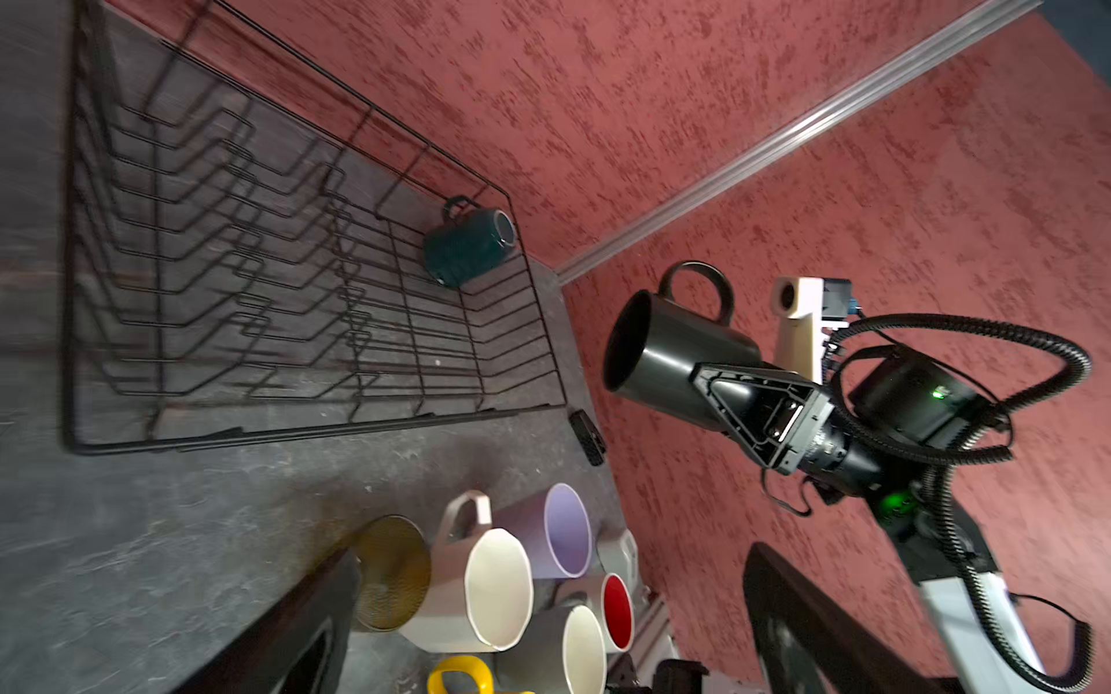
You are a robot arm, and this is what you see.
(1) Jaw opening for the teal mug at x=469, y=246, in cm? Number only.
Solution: 10.4
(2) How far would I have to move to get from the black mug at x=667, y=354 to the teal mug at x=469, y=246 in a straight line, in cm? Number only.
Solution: 33.7
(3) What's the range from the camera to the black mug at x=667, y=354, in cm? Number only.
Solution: 27.3
